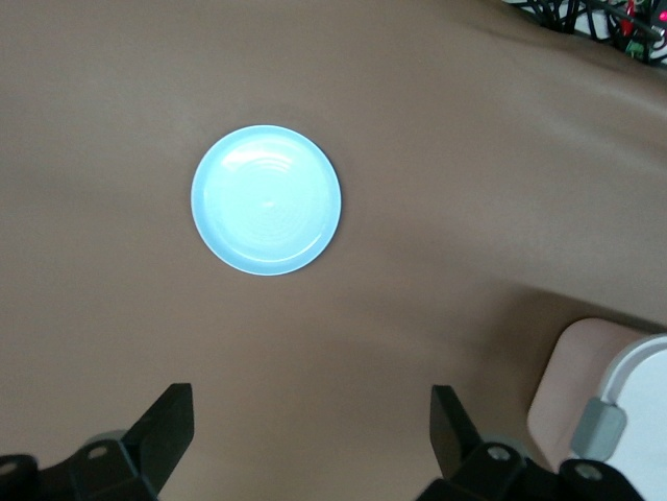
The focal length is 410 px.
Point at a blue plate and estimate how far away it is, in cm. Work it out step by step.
Position in the image: (265, 185)
Opposite edges: (265, 125), (265, 275)
Apparent size = 275 - 125 = 150 px
Real size: about 18.5 cm
Depth = focal length * real size / apparent size = 410 * 18.5 / 150 = 50.6 cm
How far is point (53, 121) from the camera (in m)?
0.499
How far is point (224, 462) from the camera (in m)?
0.578
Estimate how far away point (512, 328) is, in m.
0.552
